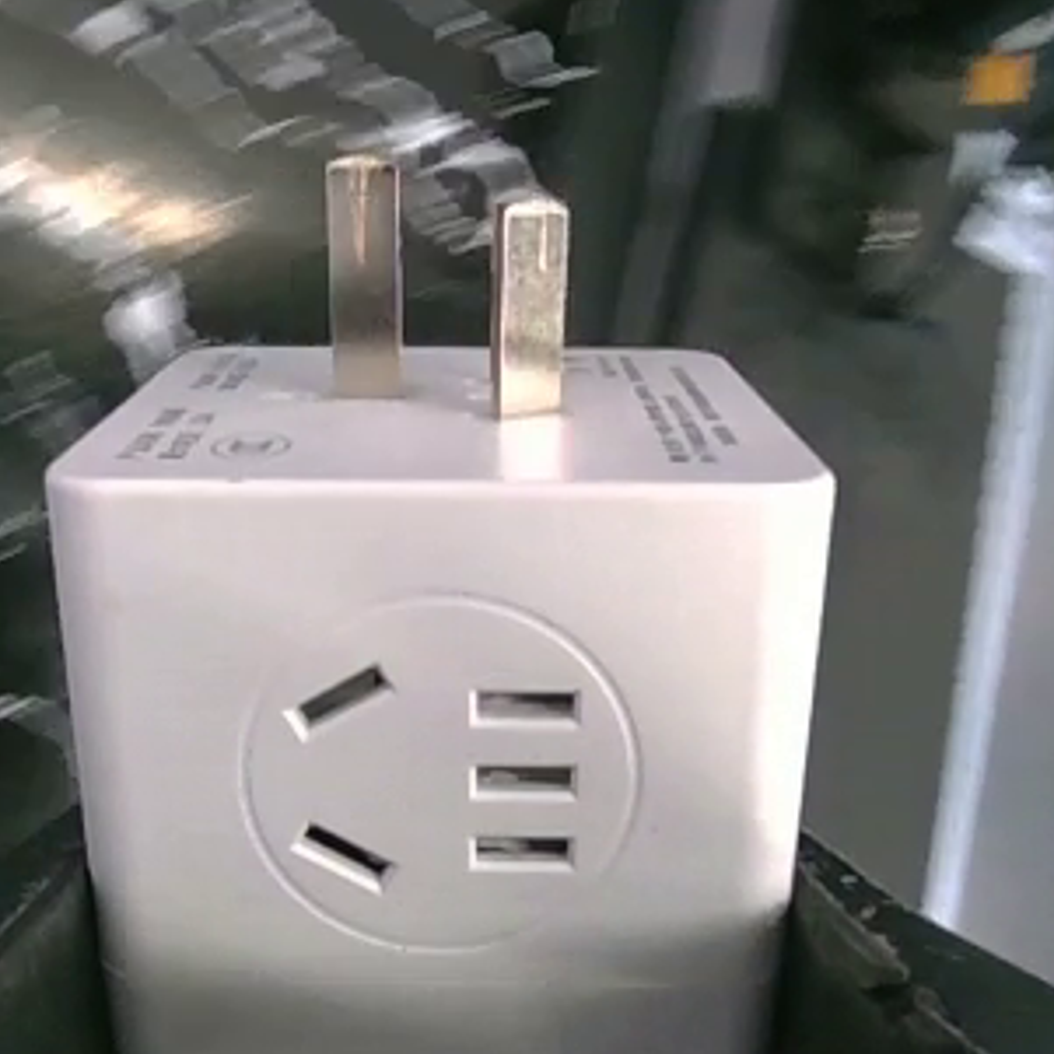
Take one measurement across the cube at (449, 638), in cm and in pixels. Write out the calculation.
Real size ≈ 5.8 cm
Endpoints: (63, 645), (816, 633)
Apparent size = √((816 − 63)² + (645 − 633)²) = 753 px
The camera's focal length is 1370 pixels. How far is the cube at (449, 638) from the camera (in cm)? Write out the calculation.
Depth = focal length × real size ÷ apparent size = 1370 × 5.8 ÷ 753 = 10.6 cm
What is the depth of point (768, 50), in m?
0.352
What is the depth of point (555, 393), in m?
0.118
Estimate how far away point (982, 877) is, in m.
0.380
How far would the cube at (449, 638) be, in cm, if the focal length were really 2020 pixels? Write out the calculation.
Depth = focal length × real size ÷ apparent size = 2020 × 5.8 ÷ 753 = 15.6 cm
